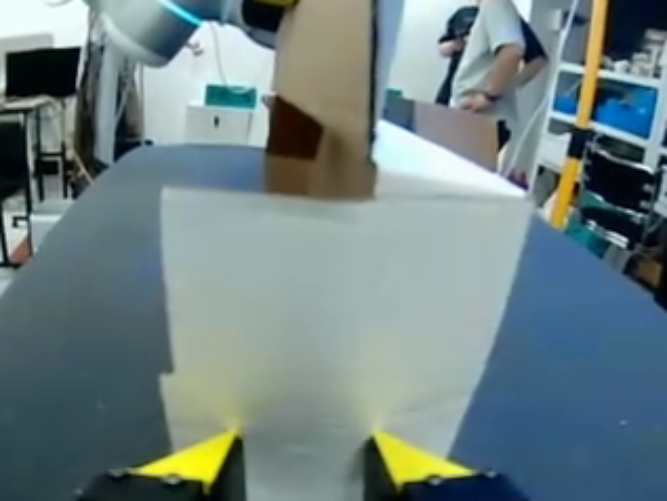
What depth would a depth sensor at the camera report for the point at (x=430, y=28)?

10.5 ft

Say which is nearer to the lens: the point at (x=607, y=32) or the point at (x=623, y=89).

The point at (x=623, y=89)

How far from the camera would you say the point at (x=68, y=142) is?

6.2 ft

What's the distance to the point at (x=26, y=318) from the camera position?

0.7 ft

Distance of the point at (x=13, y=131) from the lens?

6.4 ft

